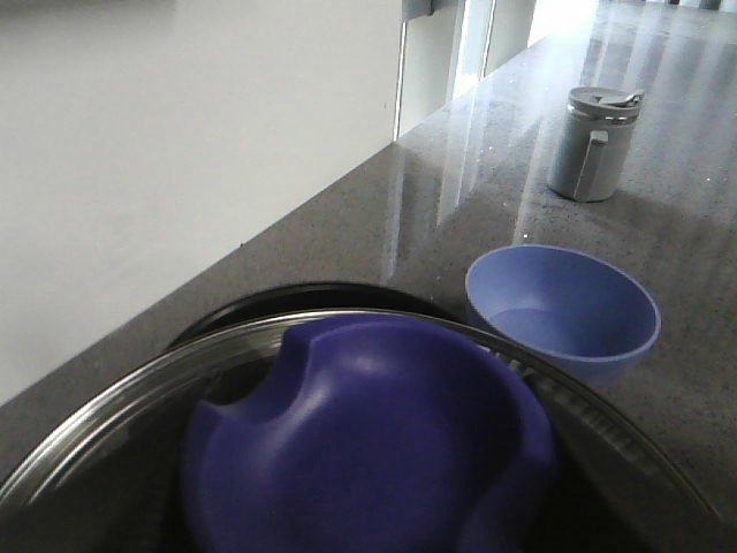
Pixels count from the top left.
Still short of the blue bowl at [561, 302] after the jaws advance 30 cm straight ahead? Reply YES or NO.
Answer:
YES
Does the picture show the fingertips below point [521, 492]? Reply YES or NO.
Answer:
NO
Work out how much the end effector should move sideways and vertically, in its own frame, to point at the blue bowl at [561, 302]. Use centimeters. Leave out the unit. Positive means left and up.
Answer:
[-18.2, -15.3]
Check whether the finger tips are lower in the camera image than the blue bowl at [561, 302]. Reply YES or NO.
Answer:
YES
